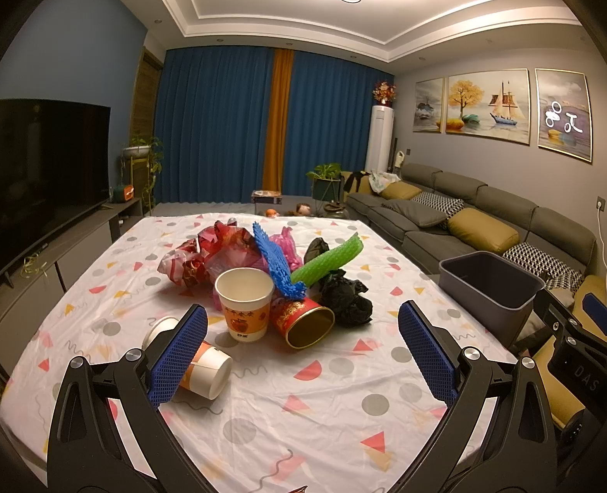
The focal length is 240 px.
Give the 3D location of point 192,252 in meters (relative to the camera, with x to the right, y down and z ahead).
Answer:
(-0.194, 0.011, 0.384)

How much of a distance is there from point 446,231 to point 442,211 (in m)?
0.188

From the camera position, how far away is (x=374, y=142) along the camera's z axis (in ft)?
10.496

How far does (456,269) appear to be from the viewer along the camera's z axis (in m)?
0.497

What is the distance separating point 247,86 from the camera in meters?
2.694

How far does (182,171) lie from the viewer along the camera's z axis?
2.945 m

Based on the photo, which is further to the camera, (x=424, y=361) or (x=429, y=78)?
(x=429, y=78)

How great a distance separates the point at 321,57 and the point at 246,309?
3828 mm

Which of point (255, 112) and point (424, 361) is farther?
point (255, 112)

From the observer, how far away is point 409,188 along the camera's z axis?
2.457 metres

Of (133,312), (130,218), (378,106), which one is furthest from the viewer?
(378,106)

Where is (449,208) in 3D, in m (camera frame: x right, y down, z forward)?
(1.336, -0.342, 1.847)

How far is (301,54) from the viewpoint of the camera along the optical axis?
2.640m

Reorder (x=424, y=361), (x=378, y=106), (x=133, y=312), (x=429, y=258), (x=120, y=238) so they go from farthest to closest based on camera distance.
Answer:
(x=378, y=106) > (x=429, y=258) > (x=120, y=238) > (x=133, y=312) > (x=424, y=361)

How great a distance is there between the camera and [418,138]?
2755 millimetres

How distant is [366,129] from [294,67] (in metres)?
1.486

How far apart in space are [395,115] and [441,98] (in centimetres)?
108.7

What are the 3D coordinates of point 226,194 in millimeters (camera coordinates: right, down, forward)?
(-1113, -751, 3238)

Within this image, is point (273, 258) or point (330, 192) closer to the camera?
point (273, 258)

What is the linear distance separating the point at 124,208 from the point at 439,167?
3361mm

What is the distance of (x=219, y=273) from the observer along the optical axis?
34.4 centimetres

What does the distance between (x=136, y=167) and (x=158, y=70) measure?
1847 millimetres

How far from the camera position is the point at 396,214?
205.4 cm
